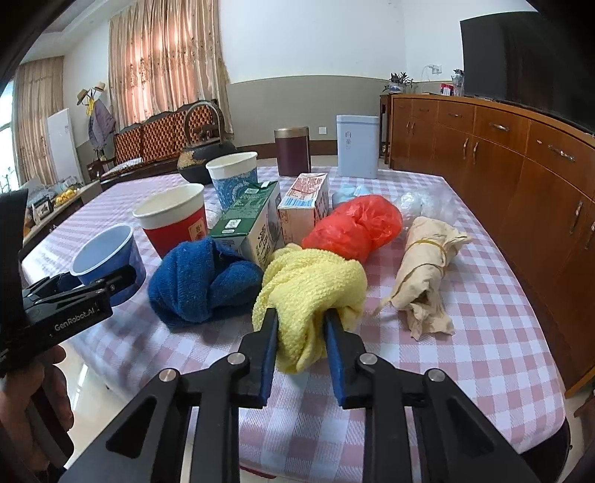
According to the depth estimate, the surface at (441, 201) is 8.3 inches from the camera.
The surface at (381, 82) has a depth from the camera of 73.8 inches.
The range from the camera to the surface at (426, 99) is 44.3 inches.
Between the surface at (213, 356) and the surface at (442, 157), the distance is 61.6 inches.
